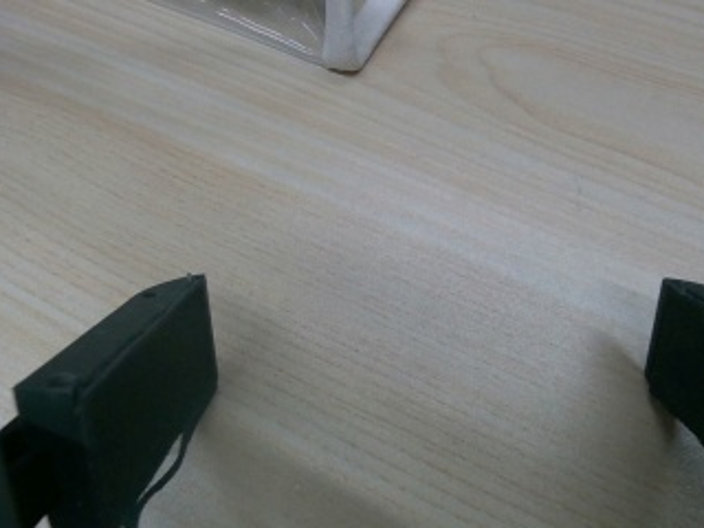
Which is the more distant of pixel (612, 185) and pixel (370, 29)? Format: JSON
Answer: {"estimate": "pixel (370, 29)"}
Estimate the real-world distance between pixel (636, 324) and pixel (612, 185). (in cm) Format: JSON
Answer: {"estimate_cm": 3.8}
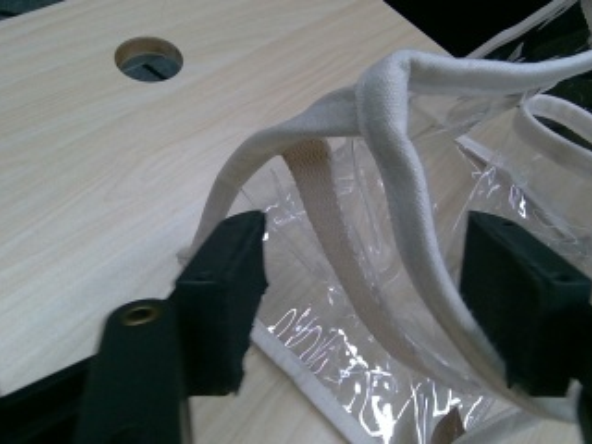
Which is the more distant of pixel (382, 221) and pixel (211, 24)? Format: JSON
Answer: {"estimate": "pixel (211, 24)"}
Estimate the real-world distance between pixel (285, 204) and pixel (197, 200). (in cm) Format: JSON
Answer: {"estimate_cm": 6.0}
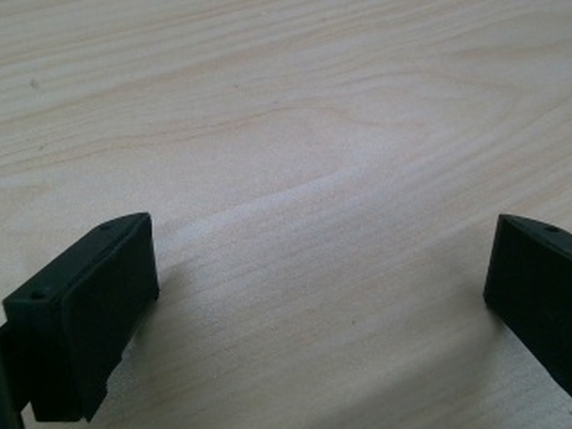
Which is the more distant of pixel (417, 56) and pixel (412, 210)? Format: JSON
Answer: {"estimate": "pixel (417, 56)"}
Estimate the real-world distance between pixel (92, 47) and pixel (340, 270). (in cm) Format: JSON
Answer: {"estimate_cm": 12.5}
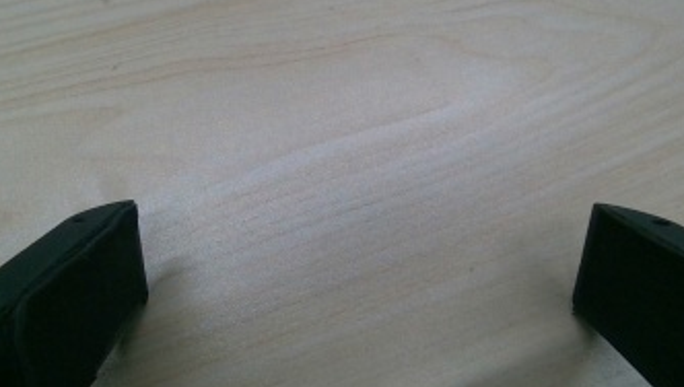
Which is the more distant of pixel (305, 120) and pixel (81, 239)? Format: JSON
Answer: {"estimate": "pixel (305, 120)"}
Estimate the real-world distance between pixel (126, 114) and pixel (516, 173). (in cm) Format: JSON
Answer: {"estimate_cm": 10.4}
